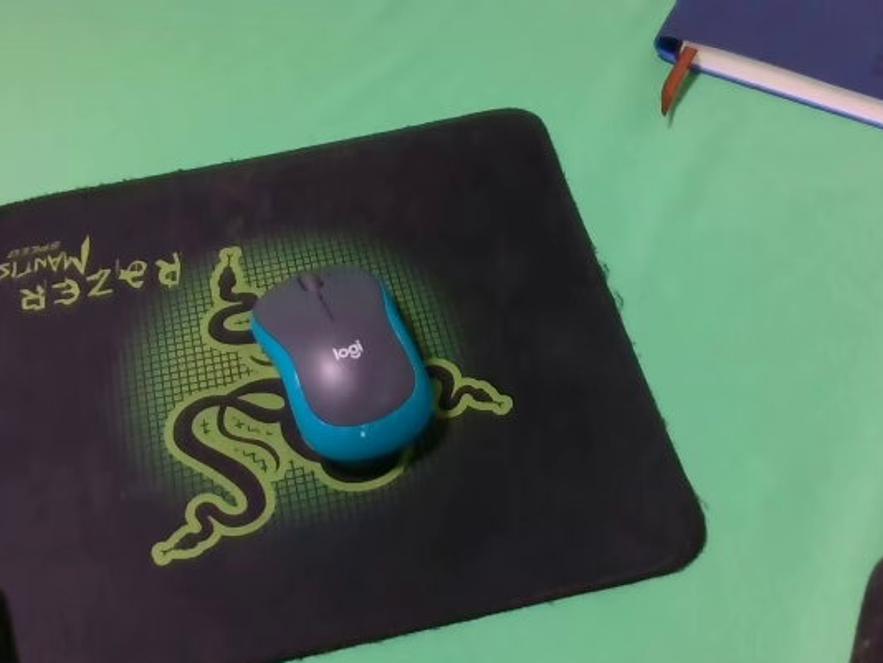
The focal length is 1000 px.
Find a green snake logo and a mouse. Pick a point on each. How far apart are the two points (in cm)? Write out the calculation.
Green snake logo: pixel (232, 430), depth ≈ 39.2 cm
Mouse: pixel (331, 331), depth ≈ 37.1 cm
Offset in the image plane ≈ 5.5 cm
Depth offset = 39.2 − 37.1 = 2.1 cm
Total distance = √(offset in the image plane² + depth offset²) = √(5.5² + 2.1²) = 5.9 cm
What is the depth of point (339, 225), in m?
0.444
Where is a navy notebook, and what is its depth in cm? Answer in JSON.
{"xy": [839, 57], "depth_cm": 45.6}
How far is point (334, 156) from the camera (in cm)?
46.6
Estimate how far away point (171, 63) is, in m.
0.509
